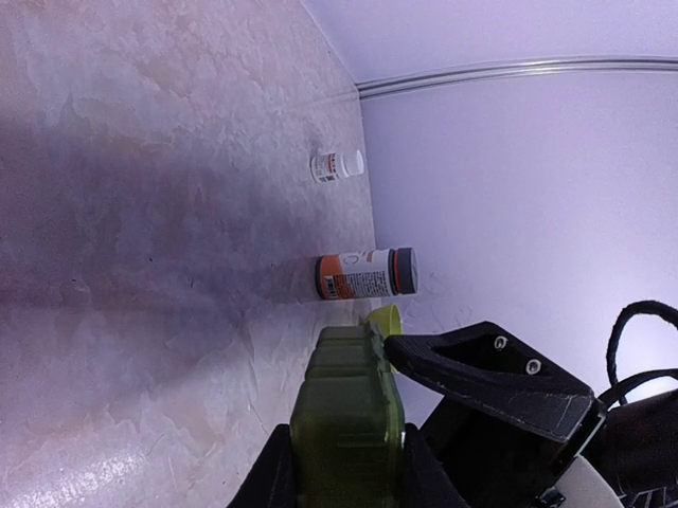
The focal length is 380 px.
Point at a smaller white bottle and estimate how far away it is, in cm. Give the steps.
Position in the image: (333, 166)
Endpoints: (310, 171), (364, 161)
Span in pixels = sqrt((364 - 310)^2 + (171 - 161)^2) = 55 px
Actual span: about 6.5 cm
Depth = focal length * actual span / span in pixels = 380 * 6.5 / 55 = 44.9 cm
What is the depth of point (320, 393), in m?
0.081
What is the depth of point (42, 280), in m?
0.122
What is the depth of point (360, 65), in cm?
72.7
